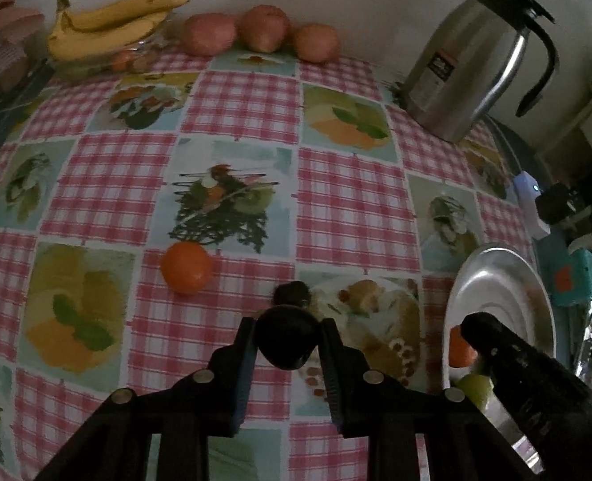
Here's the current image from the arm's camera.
Prompt: If you measured straight from the surface at (361, 164) to the surface at (245, 190) with a ruler, what would you get? A rough figure will do.
Response: ~5 in

Prompt: Estimate how far from the lens the surface at (435, 194) is. A rough figure will do.
Response: ~12 in

Prompt: What distance separates the surface at (156, 228) from the camera? A rough figure will do.
Response: ~8 in

Prompt: As seen in the photo, which lies farther from the camera: the surface at (218, 156) or the surface at (272, 42)?
Response: the surface at (272, 42)

Prompt: Is the surface at (245, 190) or the surface at (361, 164) the nearer one?
Response: the surface at (245, 190)

